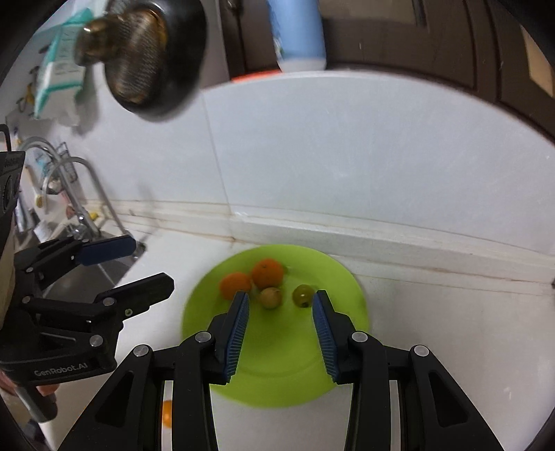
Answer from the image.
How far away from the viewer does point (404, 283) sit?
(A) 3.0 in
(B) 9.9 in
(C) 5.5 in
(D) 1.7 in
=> B
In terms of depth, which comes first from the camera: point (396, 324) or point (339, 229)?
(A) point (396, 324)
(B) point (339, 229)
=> A
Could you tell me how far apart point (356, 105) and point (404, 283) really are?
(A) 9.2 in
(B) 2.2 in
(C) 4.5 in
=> A
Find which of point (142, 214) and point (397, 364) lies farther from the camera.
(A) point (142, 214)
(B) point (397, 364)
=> A
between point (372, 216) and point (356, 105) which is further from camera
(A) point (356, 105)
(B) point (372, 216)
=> B
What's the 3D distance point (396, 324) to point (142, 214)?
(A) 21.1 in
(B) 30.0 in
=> A
